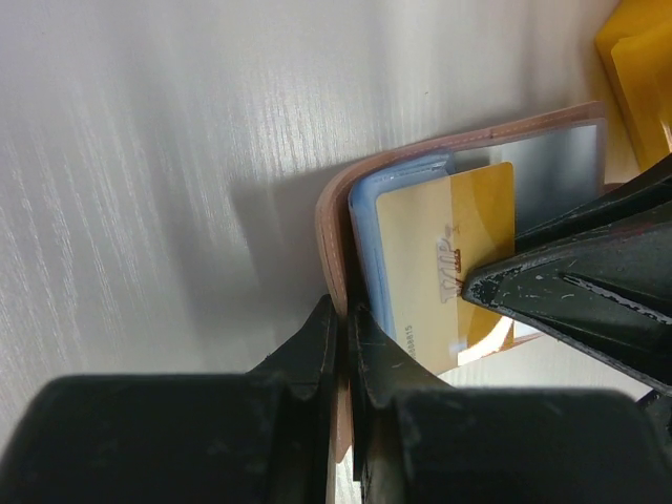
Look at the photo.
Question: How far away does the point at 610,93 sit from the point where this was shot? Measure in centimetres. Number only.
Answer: 20.6

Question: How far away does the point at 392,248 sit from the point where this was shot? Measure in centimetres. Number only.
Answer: 13.5

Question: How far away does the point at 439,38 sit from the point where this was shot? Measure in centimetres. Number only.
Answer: 14.6

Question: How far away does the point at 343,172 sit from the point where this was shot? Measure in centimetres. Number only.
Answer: 13.7

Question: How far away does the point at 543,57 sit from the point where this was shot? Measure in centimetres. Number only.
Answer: 17.5

